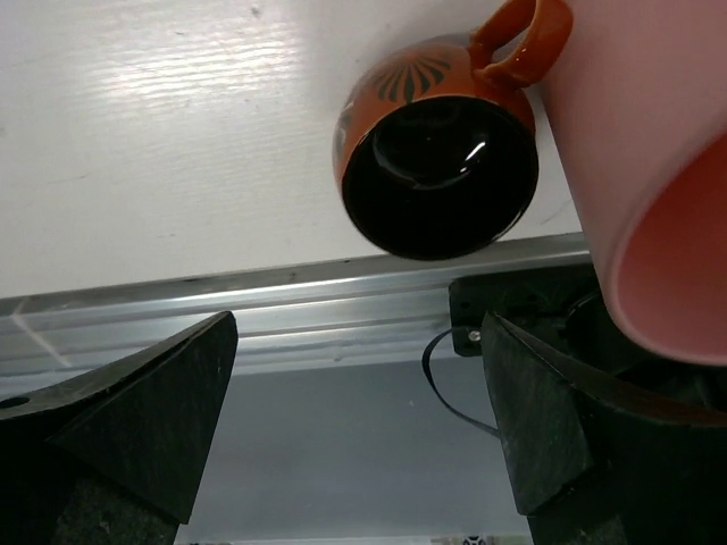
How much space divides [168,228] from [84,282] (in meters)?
0.084

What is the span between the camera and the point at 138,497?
0.089m

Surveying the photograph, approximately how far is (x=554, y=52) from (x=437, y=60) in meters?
0.039

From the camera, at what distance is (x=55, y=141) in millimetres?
223

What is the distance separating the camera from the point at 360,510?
54.3 centimetres

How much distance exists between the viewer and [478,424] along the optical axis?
391 millimetres

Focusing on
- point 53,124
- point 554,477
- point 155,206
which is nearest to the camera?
point 554,477

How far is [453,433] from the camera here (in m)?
0.404

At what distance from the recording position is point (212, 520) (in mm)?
589

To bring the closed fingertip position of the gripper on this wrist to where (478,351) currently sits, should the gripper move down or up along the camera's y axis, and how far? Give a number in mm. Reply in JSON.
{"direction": "down", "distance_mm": 39}

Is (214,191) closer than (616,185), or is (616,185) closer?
(616,185)

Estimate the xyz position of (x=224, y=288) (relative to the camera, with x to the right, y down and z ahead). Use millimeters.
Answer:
(-96, 12, 291)

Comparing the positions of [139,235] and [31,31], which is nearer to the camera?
[31,31]

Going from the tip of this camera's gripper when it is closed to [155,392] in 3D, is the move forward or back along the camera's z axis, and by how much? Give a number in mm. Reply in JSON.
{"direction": "back", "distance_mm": 54}

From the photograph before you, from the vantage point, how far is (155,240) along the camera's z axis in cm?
26.4

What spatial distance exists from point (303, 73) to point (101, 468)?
171 millimetres

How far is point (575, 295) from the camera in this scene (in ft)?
0.885

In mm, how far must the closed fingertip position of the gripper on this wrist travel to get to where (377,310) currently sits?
150

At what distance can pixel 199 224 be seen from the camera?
25.5cm

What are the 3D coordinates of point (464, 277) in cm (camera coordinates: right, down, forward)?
(5.8, 0.5, 28.0)

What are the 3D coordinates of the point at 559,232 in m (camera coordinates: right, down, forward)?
(0.106, -0.021, 0.251)

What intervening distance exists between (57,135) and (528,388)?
24.5 cm

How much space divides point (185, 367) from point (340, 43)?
0.479ft

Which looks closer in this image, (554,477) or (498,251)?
(554,477)

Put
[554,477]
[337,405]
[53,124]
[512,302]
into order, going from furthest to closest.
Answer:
1. [337,405]
2. [512,302]
3. [53,124]
4. [554,477]

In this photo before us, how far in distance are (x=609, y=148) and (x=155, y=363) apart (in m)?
0.114

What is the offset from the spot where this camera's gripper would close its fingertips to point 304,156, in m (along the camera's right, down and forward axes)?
(-0.028, -0.075, 0.075)
